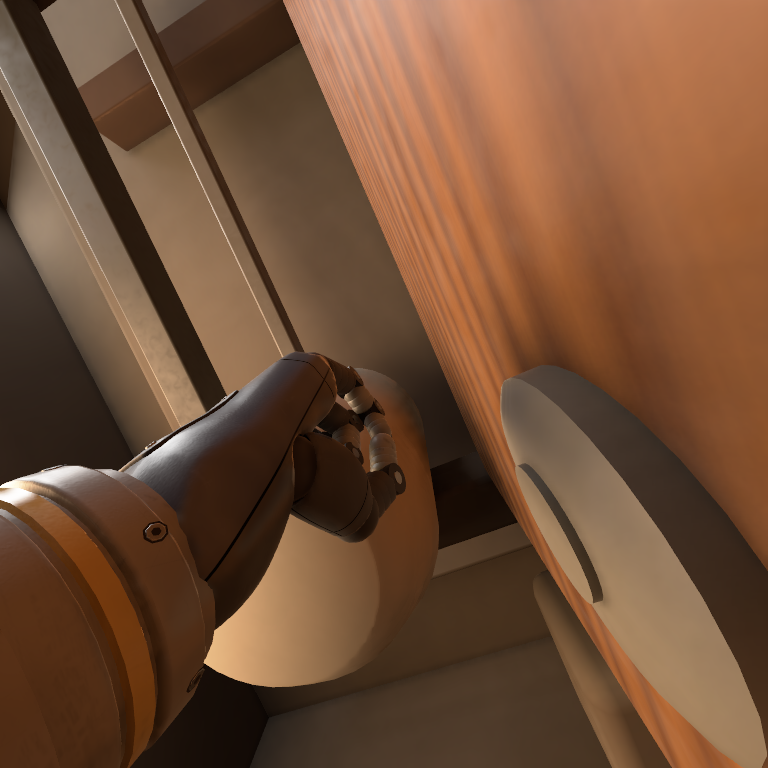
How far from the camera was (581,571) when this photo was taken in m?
0.111

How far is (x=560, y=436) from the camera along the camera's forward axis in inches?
3.95

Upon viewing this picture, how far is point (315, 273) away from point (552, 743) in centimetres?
232.3

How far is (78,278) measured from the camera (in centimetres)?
169.7

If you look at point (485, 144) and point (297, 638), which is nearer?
point (485, 144)

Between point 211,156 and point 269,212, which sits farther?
point 269,212

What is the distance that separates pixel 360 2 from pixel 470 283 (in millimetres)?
172

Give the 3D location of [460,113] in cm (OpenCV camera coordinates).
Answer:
(3.0, -10.5, 11.2)

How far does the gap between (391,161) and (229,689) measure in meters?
2.712

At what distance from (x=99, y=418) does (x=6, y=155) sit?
1.578m

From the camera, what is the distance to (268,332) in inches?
53.14

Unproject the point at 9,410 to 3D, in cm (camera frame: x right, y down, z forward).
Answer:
(-175.0, 12.4, 135.8)

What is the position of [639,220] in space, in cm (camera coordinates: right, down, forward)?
(5.3, -3.4, 6.0)

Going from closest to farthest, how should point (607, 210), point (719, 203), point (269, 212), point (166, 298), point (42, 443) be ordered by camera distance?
point (719, 203) → point (607, 210) → point (166, 298) → point (269, 212) → point (42, 443)

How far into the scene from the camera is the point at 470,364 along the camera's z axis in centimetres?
32.2

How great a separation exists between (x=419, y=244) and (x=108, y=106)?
168.2 centimetres

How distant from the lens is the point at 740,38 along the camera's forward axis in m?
0.037

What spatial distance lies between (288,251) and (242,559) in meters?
1.440

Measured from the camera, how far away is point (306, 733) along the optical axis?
1.734 meters

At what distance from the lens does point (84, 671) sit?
0.040 metres

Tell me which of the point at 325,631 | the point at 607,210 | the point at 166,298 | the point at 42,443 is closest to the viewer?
the point at 607,210

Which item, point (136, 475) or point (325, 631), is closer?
point (136, 475)

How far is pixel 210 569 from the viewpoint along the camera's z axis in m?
0.061
